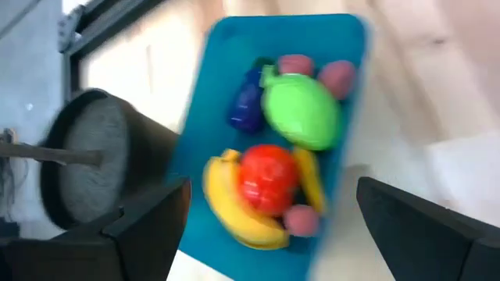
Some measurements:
Q: Would the hand remain short of the round red plastic toy tomato at <268, 168> following a 40 millimeters forward move along its axis?
A: yep
Q: Forward distance along the approach axis, fingertips to the yellow banana at <305, 156>? [mm]
A: 92
Q: How far left or right of the fingertips is the yellow banana at <305, 156>? [mm] Positive means right.
A: 32
Q: hand lined up w/ the round red plastic toy tomato at <268, 168> to within 50 millimeters?
A: yep
